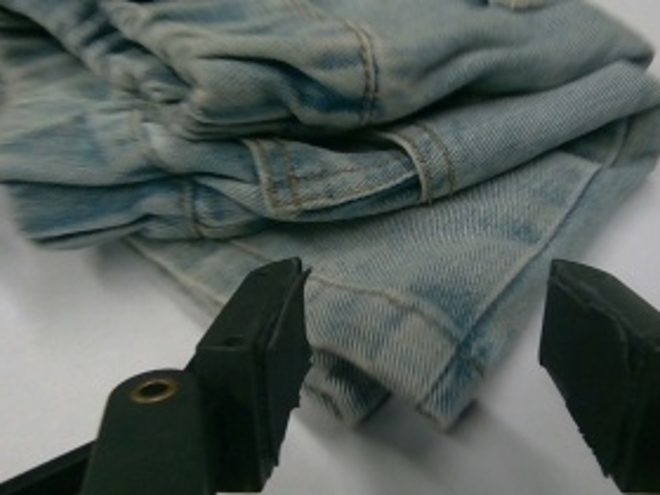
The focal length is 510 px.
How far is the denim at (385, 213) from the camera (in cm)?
13.6
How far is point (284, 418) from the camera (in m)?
0.08
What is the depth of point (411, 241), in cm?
13.5
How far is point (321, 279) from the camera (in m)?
0.13
